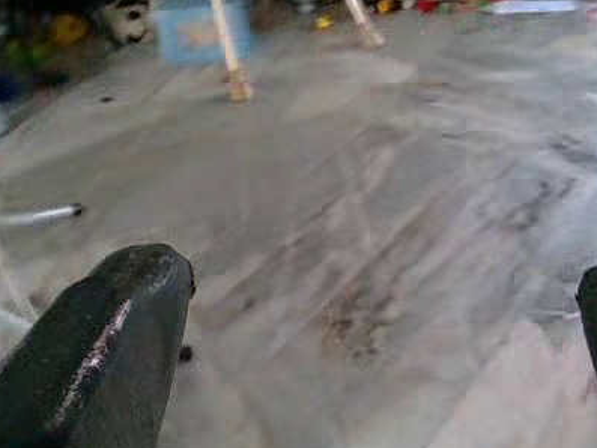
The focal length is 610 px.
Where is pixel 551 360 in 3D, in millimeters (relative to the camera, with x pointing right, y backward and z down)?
(415, -982, 224)

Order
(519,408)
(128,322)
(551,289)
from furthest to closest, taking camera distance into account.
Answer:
(551,289), (519,408), (128,322)

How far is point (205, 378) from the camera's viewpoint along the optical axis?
101.3 centimetres

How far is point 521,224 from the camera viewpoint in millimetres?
1238

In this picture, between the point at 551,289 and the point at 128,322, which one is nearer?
the point at 128,322

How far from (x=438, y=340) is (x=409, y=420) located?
166 mm

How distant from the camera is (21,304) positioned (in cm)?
117.3

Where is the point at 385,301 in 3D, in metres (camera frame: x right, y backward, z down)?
(0.161, -1.118, 0.144)

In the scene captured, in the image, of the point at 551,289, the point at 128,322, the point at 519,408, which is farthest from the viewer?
the point at 551,289

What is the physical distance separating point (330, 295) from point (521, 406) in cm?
38.7

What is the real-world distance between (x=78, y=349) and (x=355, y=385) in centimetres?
95.2

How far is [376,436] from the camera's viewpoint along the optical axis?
908 millimetres

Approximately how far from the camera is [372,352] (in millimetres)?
1028

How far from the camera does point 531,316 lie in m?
1.055

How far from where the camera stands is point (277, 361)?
102.8cm

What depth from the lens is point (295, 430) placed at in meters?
0.925

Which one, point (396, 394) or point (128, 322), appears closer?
point (128, 322)

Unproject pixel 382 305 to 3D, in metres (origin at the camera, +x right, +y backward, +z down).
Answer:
(0.154, -1.109, 0.151)

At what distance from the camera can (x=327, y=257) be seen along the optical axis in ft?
4.008

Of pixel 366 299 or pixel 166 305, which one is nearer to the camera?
pixel 166 305

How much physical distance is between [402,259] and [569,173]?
469 millimetres

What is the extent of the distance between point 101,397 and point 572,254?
122.5 centimetres

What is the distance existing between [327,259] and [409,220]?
20.6cm
